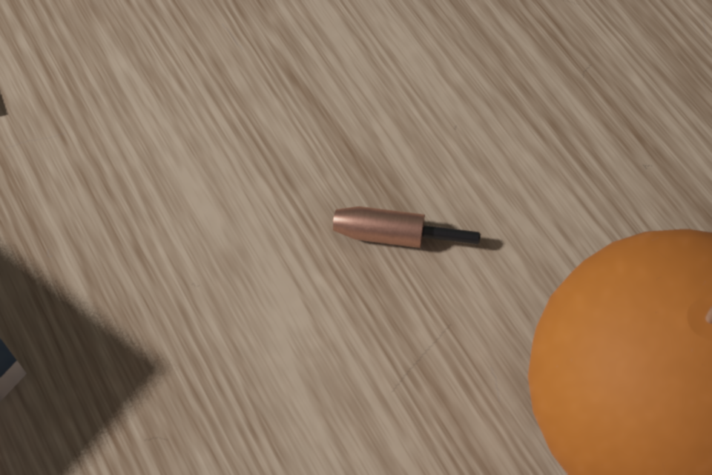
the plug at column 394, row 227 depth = 35.4 centimeters
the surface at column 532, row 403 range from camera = 30.1 centimeters
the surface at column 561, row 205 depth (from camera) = 36.8 centimeters
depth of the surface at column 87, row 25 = 41.0 centimeters
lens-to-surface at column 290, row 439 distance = 33.3 centimeters
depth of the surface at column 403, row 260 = 36.0 centimeters
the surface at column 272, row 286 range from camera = 35.7 centimeters
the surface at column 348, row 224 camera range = 35.7 centimeters
